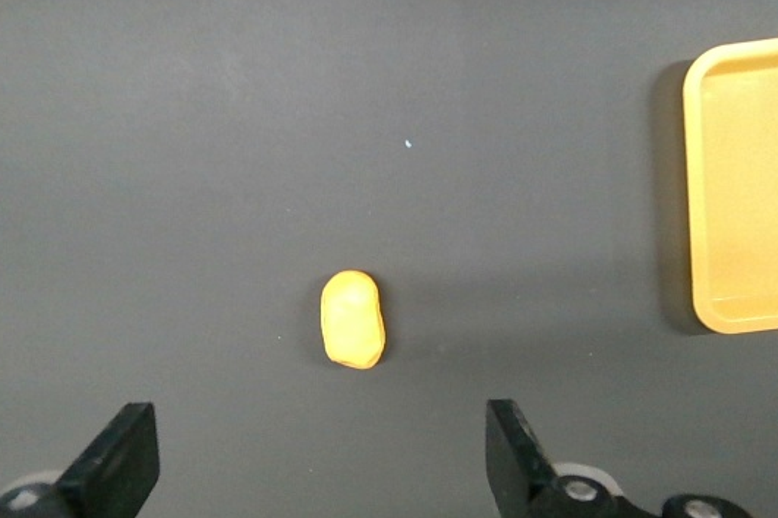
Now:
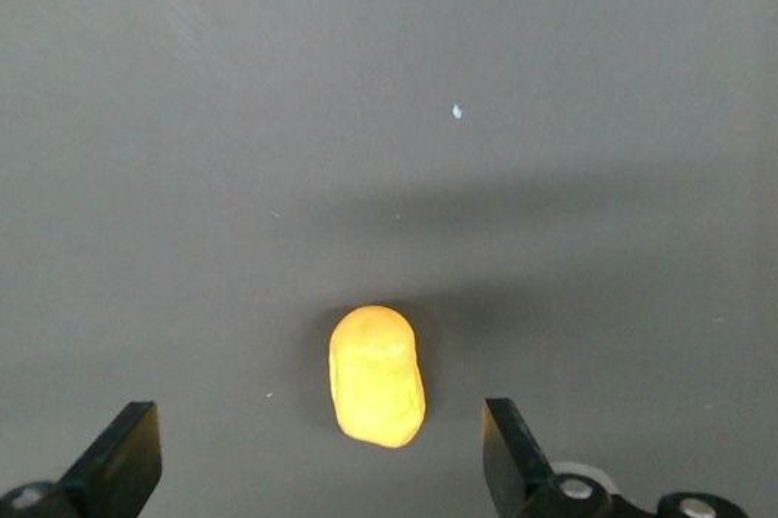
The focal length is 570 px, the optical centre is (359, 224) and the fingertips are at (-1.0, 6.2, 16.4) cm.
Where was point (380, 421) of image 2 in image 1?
[354, 346]
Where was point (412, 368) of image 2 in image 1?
[376, 310]
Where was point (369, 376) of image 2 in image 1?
[348, 315]
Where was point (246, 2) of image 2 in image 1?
[274, 72]
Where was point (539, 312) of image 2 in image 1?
[467, 284]
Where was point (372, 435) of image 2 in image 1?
[349, 357]
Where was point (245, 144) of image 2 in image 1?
[269, 162]
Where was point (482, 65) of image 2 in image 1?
[424, 113]
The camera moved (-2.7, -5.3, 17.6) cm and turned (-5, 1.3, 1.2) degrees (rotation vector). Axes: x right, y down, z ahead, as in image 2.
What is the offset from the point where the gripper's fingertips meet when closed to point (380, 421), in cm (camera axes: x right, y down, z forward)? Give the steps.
In image 1: (354, 346)
Lens distortion: small
Corrected for the turn = (354, 346) rotated by (5, -1.3, -1.2) degrees = (343, 295)
Shift in y = 295 − 421 = -126 px
Pixels from centre = 295 − 224 = 71 px
Depth = (focal length × move down − pixels from centre × move ahead) ÷ shift = (570 × (-5.3) − 71 × 17.6) ÷ (-126) = (-3021 − 1249.6) ÷ (-126) = -4270.6 ÷ (-126) = 33.9 cm
Right of the camera = (x − centre x) × depth ÷ focal length = (380 − 359) × 33.9 ÷ 570 = 1.2 cm
Down from the camera = (y − centre y) × depth ÷ focal length = (421 − 224) × 33.9 ÷ 570 = 11.7 cm
From the fingertips = (right, down, depth) − fingertips = (1.2, 11.7, 33.9) − (-1.0, 6.2, 16.4) = (2.2, 5.5, 17.5) cm
Between the fingers? no
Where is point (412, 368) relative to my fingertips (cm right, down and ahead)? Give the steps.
In image 1: (376, 310)
Lens distortion: small
Corrected for the turn = (376, 310) rotated by (5, -1.3, -1.2) degrees = (364, 259)
Shift in y = 259 − 368 = -109 px
Pixels from centre = 259 − 224 = 35 px
Depth = (focal length × move down − pixels from centre × move ahead) ÷ shift = (570 × (-5.3) − 35 × 17.6) ÷ (-109) = (-3021 − 616) ÷ (-109) = -3637 ÷ (-109) = 33.4 cm
Right of the camera = (x − centre x) × depth ÷ focal length = (412 − 359) × 33.4 ÷ 570 = 3.1 cm
Down from the camera = (y − centre y) × depth ÷ focal length = (368 − 224) × 33.4 ÷ 570 = 8.4 cm
From the fingertips = (right, down, depth) − fingertips = (3.1, 8.4, 33.4) − (-1.0, 6.2, 16.4) = (4.1, 2.2, 17.0) cm
Between the fingers? no
